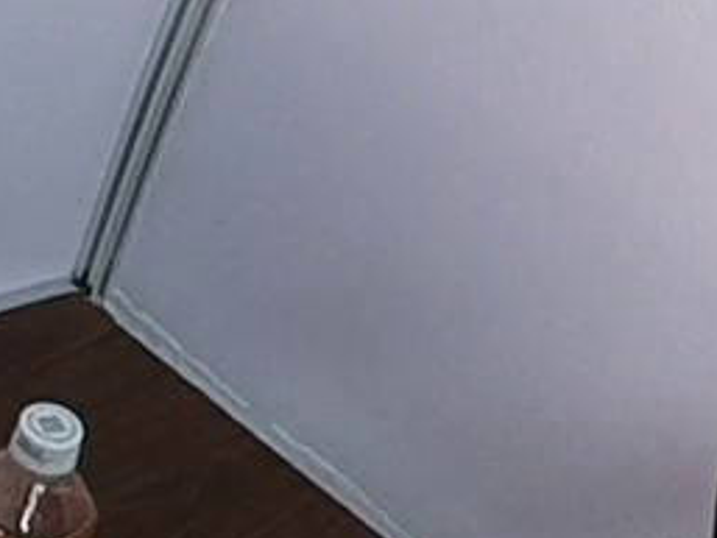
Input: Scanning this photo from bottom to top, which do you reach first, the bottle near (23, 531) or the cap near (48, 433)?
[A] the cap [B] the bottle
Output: [B] the bottle
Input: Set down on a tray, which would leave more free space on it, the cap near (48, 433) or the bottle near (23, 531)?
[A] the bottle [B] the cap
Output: [B] the cap
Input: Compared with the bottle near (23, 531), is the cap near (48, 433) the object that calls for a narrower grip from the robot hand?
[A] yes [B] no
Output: [A] yes
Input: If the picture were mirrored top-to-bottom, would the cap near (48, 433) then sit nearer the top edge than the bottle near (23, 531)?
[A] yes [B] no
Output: [B] no
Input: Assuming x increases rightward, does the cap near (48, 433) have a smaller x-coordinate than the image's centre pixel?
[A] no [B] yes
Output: [B] yes
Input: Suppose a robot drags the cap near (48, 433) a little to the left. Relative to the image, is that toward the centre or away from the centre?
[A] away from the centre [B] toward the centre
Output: [A] away from the centre
